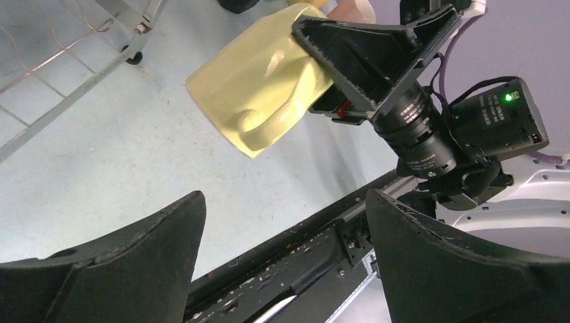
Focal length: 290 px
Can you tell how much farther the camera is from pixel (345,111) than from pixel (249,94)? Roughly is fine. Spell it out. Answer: Six centimetres
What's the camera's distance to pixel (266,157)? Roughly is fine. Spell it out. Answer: Forty-six centimetres
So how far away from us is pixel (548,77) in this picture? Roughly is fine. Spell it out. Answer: Fifty-eight centimetres
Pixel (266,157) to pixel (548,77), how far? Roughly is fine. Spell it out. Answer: Sixty centimetres
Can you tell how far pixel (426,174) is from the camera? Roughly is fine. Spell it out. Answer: Twenty-nine centimetres
